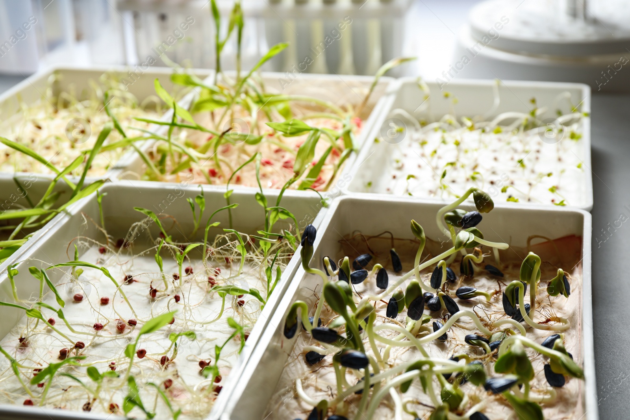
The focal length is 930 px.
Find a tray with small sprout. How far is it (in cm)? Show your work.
Position in the image: (267, 130)
Opposite edges: (118, 168), (380, 110)
Size in the image = √((380 − 118)² + (168 − 110)²) = 268 px
Real size ≈ 12.5 cm
Depth = focal length × real size / size in the image = 930 × 12.5 / 268 = 43.4 cm
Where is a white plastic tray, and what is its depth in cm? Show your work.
Position in the image: (311, 89)
Opposite edges: (113, 170), (392, 91)
Size in the image = √((392 − 113)² + (170 − 91)²) = 290 px
Real size ≈ 15.1 cm
Depth = focal length × real size / size in the image = 930 × 15.1 / 290 = 48.4 cm
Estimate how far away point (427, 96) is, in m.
0.47
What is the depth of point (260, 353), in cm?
29.3
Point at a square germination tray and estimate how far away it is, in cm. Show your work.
Position in the image: (471, 106)
Opposite edges: (364, 145), (588, 132)
Size in the image = √((588 − 364)² + (145 − 132)²) = 224 px
Real size ≈ 10.9 cm
Depth = focal length × real size / size in the image = 930 × 10.9 / 224 = 45.3 cm
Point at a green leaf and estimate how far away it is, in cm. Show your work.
Position in the image: (93, 156)
Opposite edges: (71, 198), (109, 123)
Size in the image = √((109 − 71)² + (198 − 123)²) = 84 px
Real size ≈ 3.3 cm
Depth = focal length × real size / size in the image = 930 × 3.3 / 84 = 36.5 cm
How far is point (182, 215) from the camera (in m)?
0.38
